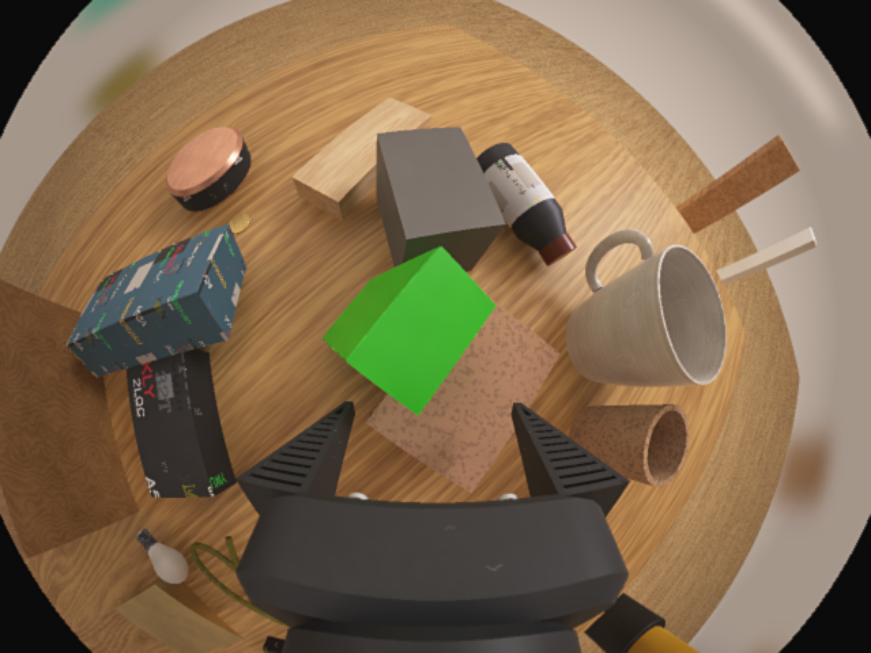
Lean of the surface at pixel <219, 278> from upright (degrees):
0 degrees
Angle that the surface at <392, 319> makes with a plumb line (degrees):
70 degrees
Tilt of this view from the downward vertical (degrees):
15 degrees
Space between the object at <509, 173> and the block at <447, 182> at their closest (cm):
2.3 cm
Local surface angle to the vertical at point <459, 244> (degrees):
0 degrees
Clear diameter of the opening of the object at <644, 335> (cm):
8.6 cm
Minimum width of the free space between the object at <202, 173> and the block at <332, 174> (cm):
6.4 cm
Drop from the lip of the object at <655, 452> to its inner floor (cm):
7.8 cm
